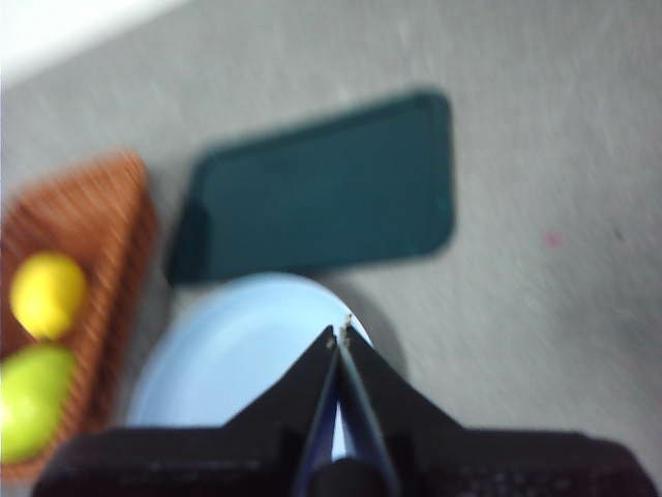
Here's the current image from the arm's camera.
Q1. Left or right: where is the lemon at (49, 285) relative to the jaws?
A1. I'd say left.

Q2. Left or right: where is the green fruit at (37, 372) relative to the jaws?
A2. I'd say left.

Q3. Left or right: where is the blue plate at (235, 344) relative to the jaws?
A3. I'd say left.

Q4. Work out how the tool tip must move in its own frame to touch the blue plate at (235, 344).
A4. Move 8.4 cm left, 13.7 cm down and 21.9 cm forward.

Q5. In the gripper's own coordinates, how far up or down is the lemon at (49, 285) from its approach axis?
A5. For the arm to point straight at the lemon at (49, 285), its up/down shift in the gripper's own frame is 11.6 cm down.

